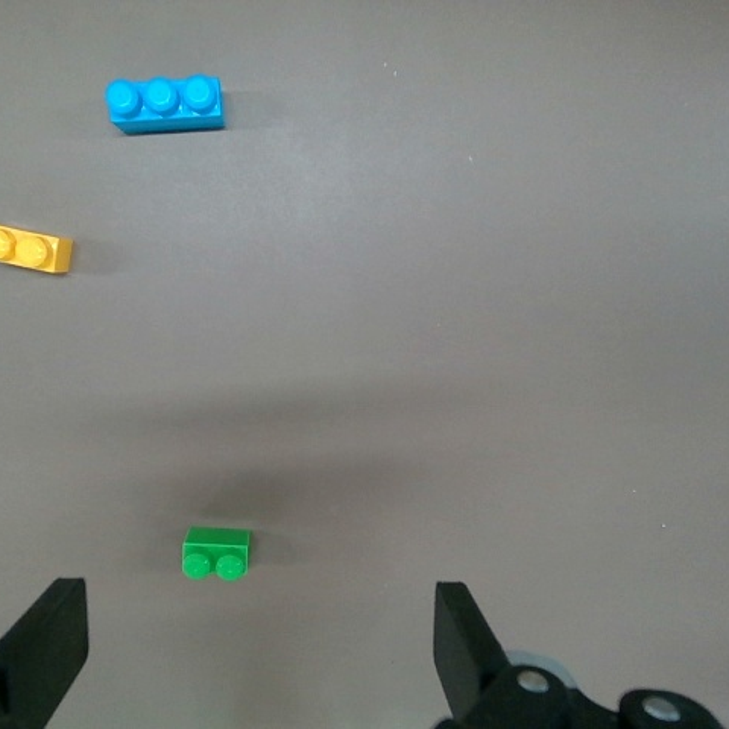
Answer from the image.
Input: Quick one: is the blue three-stud brick at <163, 104> leftward of the tool tip? Return JSON.
Output: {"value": true}
Input: Quick one: is the green two-stud brick at <217, 555> leftward of the tool tip? Return JSON.
Output: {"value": true}
Input: Quick one: is the yellow block leftward of the tool tip? Return JSON.
Output: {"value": true}
